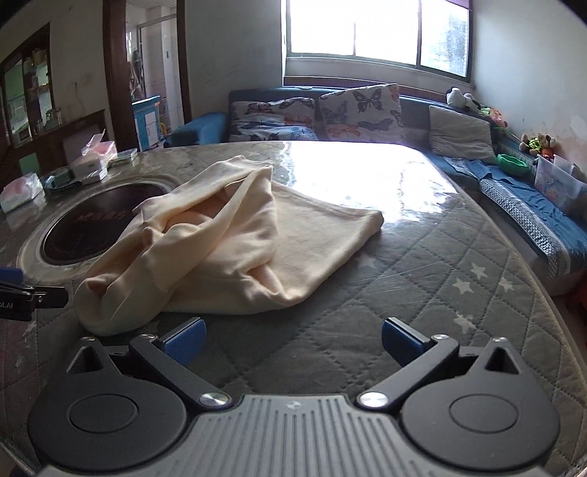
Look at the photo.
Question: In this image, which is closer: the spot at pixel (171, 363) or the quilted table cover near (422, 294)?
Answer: The spot at pixel (171, 363)

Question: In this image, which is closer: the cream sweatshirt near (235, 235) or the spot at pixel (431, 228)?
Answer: The cream sweatshirt near (235, 235)

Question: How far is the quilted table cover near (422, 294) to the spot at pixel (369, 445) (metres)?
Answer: ~0.208m

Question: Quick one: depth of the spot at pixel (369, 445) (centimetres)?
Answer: ~4.4cm

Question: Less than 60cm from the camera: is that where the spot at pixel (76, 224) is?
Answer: Yes

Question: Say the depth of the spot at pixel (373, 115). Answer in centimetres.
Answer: ~172.7cm

